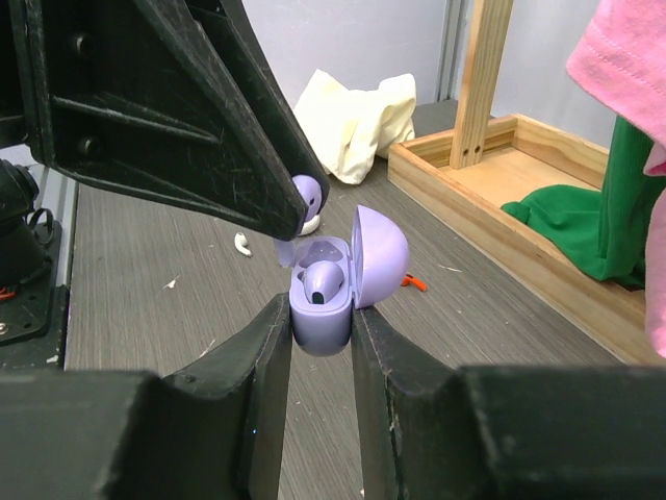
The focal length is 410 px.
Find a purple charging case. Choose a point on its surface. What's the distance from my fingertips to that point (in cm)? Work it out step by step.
Where the fingertips would meet: at (321, 303), depth ≈ 14.9 cm
Purple charging case: at (325, 294), depth ≈ 12.7 cm
Ahead = object depth − fingertip depth = 12.7 − 14.9 = -2.2 cm
Right of the fingertips ≈ 0.1 cm
Down from the fingertips ≈ -0.6 cm
Straight-line distance = √(ahead² + right² + down²) = √((-2.2)² + 0.1² + (-0.6)²) = 2.3 cm
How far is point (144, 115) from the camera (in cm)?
12.0
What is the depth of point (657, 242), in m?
0.23
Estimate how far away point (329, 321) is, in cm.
12.6
